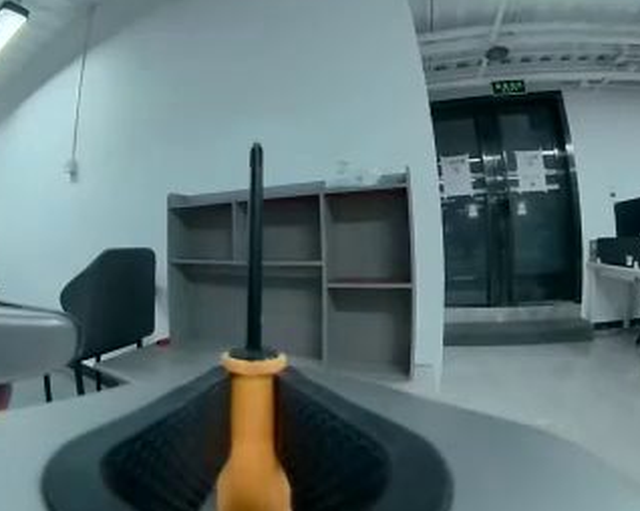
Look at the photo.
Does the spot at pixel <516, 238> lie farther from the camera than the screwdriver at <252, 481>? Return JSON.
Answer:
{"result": true}
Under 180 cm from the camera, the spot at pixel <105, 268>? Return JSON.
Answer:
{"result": true}
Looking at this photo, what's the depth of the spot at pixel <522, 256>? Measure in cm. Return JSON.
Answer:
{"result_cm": 330.0}
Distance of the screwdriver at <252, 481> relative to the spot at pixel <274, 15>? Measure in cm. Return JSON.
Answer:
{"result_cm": 143.4}
